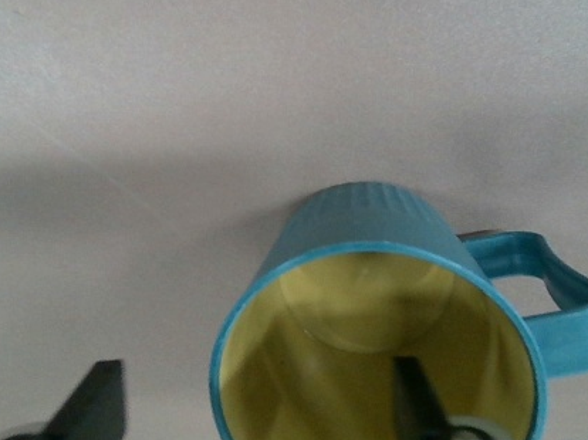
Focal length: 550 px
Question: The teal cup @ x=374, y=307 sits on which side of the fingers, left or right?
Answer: right

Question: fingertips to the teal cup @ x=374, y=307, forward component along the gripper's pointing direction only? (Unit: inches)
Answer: 2.1

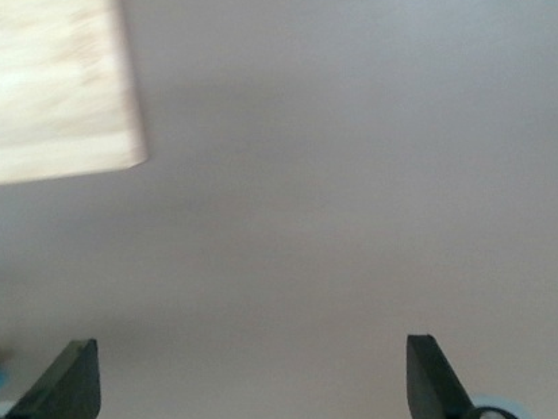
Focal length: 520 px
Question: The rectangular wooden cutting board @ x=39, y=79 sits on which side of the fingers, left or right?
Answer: left

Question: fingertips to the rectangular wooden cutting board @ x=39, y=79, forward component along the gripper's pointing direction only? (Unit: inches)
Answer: 14.1

